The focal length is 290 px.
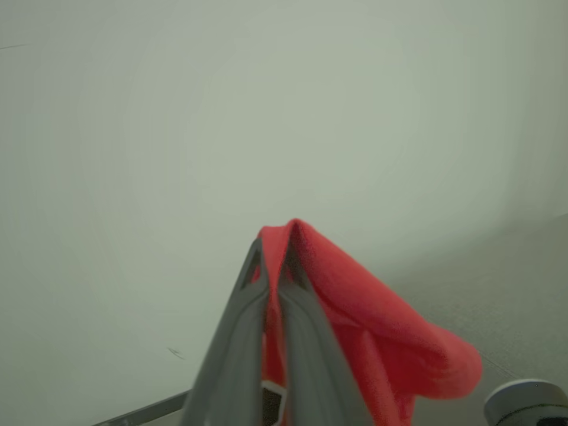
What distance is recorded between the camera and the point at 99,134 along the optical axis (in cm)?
52.5

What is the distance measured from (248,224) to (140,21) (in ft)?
1.490

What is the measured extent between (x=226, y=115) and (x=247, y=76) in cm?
8.9

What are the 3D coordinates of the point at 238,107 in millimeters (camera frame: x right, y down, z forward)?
(-95, -219, 600)

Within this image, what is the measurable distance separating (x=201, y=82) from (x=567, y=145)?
130.2 cm

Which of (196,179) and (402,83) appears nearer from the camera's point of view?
(196,179)

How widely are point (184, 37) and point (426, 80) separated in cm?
59.6

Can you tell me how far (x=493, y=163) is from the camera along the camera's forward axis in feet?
3.024

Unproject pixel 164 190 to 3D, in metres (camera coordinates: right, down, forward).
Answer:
(-0.249, -0.045, 0.595)

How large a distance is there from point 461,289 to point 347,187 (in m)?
0.335

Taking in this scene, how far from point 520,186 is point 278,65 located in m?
0.957

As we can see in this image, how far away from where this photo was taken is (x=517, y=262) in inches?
24.21

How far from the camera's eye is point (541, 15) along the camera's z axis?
81.1 cm

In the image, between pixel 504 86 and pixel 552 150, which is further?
pixel 552 150

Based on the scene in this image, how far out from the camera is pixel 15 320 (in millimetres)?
556

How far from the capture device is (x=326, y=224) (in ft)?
2.492

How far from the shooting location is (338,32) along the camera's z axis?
2.040ft

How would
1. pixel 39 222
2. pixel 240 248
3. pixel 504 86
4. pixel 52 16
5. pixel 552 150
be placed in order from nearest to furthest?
pixel 52 16
pixel 39 222
pixel 240 248
pixel 504 86
pixel 552 150

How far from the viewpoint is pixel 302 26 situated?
0.592m

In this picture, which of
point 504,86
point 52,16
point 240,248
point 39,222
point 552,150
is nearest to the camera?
point 52,16

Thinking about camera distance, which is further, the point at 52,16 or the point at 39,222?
the point at 39,222

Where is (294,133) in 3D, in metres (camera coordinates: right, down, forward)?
(0.023, -0.180, 0.658)

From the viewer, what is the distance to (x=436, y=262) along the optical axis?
0.960 meters
